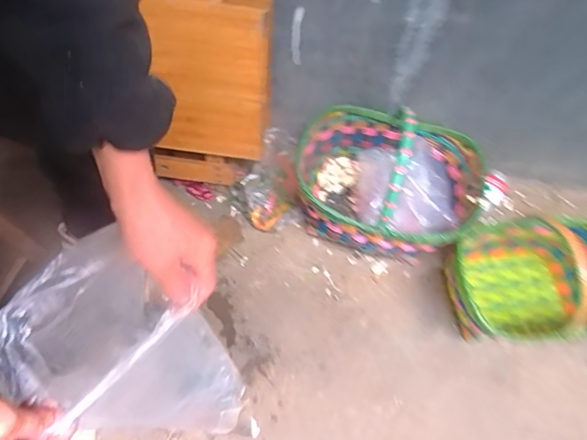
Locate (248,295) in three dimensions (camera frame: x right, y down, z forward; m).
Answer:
(-0.101, 0.171, 1.019)

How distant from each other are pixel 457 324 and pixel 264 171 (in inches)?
22.03

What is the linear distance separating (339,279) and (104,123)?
2.545ft

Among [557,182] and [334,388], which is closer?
[334,388]

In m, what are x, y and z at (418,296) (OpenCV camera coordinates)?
(0.290, 0.178, 1.032)

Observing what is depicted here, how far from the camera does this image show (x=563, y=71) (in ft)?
2.861

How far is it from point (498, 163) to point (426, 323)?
455 mm

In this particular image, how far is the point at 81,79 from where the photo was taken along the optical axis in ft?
1.088

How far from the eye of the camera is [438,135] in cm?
100.4

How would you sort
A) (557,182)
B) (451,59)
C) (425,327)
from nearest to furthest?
(451,59) < (425,327) < (557,182)

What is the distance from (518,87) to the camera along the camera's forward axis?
952mm

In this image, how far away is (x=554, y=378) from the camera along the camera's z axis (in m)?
0.940

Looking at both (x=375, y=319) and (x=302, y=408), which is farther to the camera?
(x=375, y=319)

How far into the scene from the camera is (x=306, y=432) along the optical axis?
2.960ft

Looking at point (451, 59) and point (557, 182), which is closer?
point (451, 59)

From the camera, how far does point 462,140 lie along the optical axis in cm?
97.4

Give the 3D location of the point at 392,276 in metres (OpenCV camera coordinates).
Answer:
(0.233, 0.132, 1.049)

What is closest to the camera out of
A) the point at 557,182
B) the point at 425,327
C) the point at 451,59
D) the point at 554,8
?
the point at 554,8

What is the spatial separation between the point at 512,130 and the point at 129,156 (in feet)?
3.101

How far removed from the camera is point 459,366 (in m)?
0.963

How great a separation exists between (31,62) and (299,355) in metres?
0.788

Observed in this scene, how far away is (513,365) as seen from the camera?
95.7 centimetres

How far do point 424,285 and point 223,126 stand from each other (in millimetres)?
578
